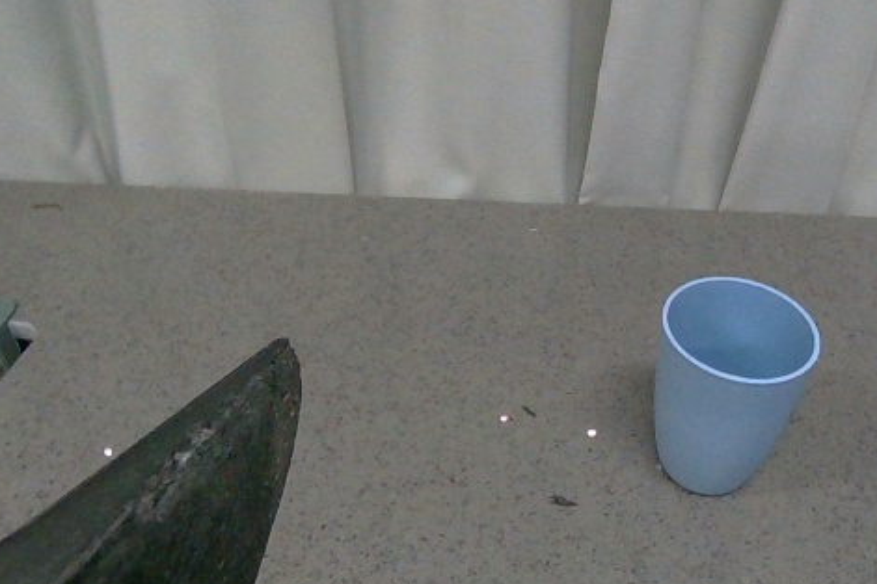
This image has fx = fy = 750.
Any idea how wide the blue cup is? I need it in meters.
The span of the blue cup from edge to edge is 0.070m.
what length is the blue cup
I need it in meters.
The longest side of the blue cup is approximately 0.116m.
